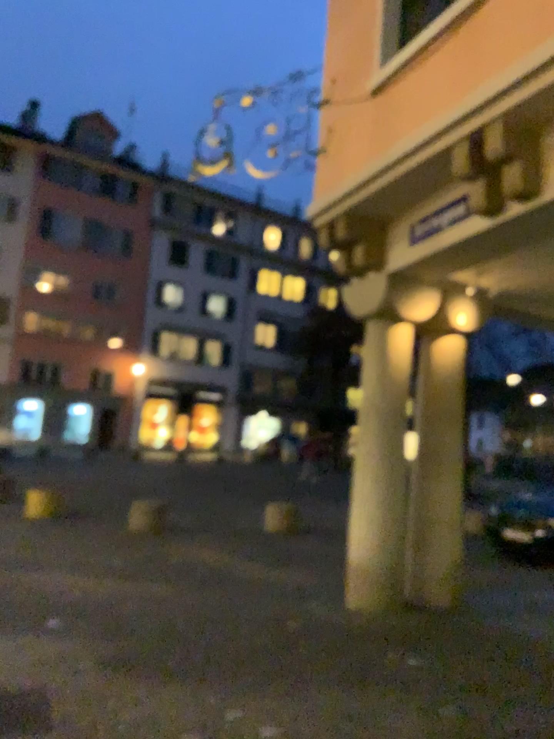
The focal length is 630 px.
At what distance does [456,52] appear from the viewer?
14.2 ft

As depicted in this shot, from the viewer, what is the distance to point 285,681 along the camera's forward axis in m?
3.54

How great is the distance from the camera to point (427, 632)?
493cm

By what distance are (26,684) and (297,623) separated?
6.65ft

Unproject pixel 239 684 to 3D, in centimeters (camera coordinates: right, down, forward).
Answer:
(-20, 176, 344)

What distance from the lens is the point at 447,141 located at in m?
4.21

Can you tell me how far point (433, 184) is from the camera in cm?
478

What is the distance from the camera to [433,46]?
459cm

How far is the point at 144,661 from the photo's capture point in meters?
3.70

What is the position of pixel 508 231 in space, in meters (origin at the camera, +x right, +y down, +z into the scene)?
(1.62, -0.91, 4.40)

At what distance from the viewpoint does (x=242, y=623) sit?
4.54 metres

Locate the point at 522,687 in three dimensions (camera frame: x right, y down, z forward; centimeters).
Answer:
(151, 200, 387)

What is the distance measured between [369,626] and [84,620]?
2.14 meters

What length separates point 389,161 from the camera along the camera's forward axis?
4922 mm
